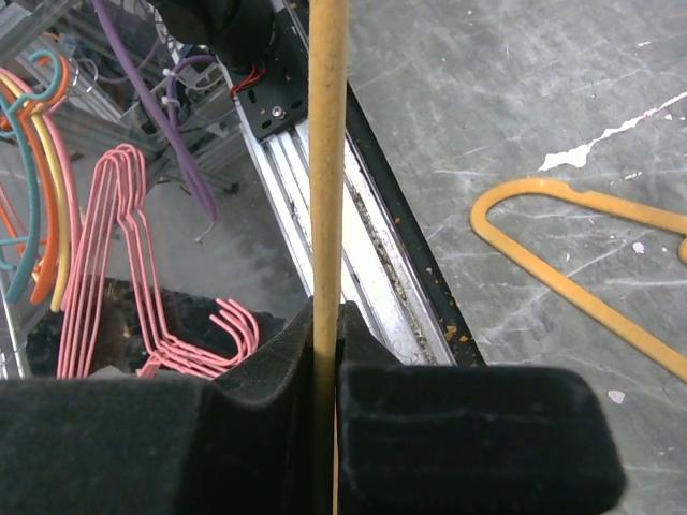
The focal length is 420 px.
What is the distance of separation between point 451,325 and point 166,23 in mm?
337

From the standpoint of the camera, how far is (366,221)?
371 millimetres

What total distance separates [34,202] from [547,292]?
0.520 m

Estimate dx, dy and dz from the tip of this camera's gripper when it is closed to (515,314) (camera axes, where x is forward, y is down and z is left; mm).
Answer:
(173, 29, -129)

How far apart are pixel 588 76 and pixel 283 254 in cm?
29.0

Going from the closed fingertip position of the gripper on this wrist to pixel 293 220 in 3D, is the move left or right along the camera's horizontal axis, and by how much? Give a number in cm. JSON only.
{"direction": "left", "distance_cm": 5.1}

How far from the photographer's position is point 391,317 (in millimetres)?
354

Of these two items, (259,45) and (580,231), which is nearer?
(580,231)

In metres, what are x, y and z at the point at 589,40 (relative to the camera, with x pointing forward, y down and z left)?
(0.322, -0.166, -0.184)

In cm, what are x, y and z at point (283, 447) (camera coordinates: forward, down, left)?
(5.4, 2.5, 0.9)

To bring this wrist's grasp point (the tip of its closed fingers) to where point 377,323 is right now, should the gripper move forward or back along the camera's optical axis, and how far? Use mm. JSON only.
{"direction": "forward", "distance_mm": 208}

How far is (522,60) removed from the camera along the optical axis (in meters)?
0.338

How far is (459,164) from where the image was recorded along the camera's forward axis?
0.348 m

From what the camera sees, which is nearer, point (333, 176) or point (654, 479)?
point (333, 176)

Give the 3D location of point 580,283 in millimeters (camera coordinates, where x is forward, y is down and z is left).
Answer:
(309, 22, -169)

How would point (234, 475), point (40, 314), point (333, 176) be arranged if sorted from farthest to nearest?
point (40, 314)
point (333, 176)
point (234, 475)

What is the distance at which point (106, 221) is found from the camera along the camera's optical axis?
1.510ft

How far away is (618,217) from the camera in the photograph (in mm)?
305

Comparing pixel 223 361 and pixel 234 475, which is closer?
pixel 234 475

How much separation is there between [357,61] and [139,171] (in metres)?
0.261

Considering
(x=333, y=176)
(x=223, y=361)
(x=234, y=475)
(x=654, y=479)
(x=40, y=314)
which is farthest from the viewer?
(x=40, y=314)

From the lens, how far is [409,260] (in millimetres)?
360

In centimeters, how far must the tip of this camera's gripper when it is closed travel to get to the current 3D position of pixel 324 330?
5.4

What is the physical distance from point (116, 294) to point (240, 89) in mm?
254

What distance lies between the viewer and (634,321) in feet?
0.969

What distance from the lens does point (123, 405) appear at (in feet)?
0.106

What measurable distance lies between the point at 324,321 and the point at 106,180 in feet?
1.500
